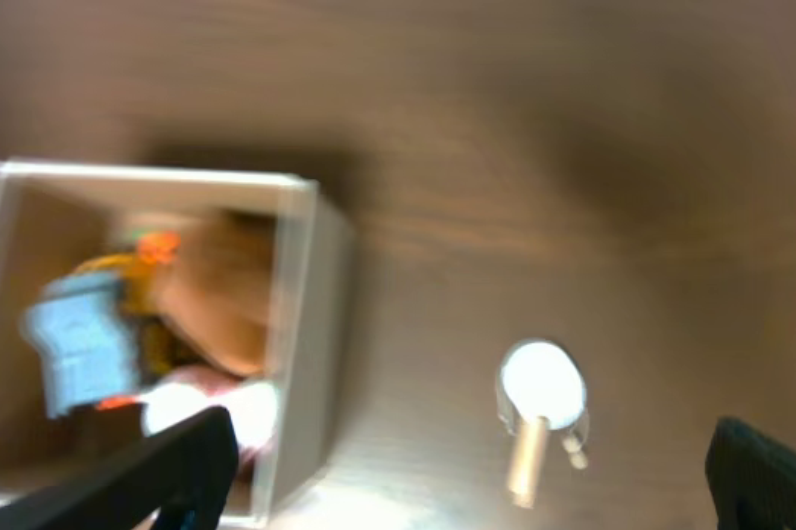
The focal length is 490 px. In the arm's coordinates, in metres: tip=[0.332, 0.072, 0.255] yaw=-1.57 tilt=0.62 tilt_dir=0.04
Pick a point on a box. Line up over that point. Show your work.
Box: pixel (63, 205)
Going straight down, the gripper lands at: (480, 390)
Offset right in the picture ≈ -0.274 m
Offset up in the picture ≈ 0.117 m
Picture right, in the arm's axes = (cos(yaw), sin(yaw)) = (cos(-1.57), sin(-1.57)) = (0.001, -1.000)
Picture up, in the arm's axes = (-sin(yaw), cos(yaw)) = (1.000, 0.001)
Move = offset right · picture right + offset up · picture up = -0.274 · (0.001, -1.000) + 0.117 · (1.000, 0.001) = (0.117, 0.274) m
Goal = tip + move = (0.332, 0.072) + (0.117, 0.274) = (0.449, 0.346) m
Length of the move = √(0.117² + 0.274²) = 0.298 m
Lined up already (within 0.02 m)? 0.298 ≥ 0.02, so no
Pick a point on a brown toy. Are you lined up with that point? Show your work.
Brown toy: pixel (210, 289)
Going straight down, the gripper lands at: (480, 390)
Offset right in the picture ≈ -0.151 m
Offset up in the picture ≈ 0.058 m
Picture right, in the arm's axes = (cos(yaw), sin(yaw)) = (cos(-1.57), sin(-1.57)) = (0.001, -1.000)
Picture up, in the arm's axes = (-sin(yaw), cos(yaw)) = (1.000, 0.001)
Move = offset right · picture right + offset up · picture up = -0.151 · (0.001, -1.000) + 0.058 · (1.000, 0.001) = (0.058, 0.151) m
Goal = tip + move = (0.332, 0.072) + (0.058, 0.151) = (0.390, 0.223) m
Length of the move = √(0.058² + 0.151²) = 0.162 m
Lined up (within 0.02 m)? 0.162 ≥ 0.02, so no
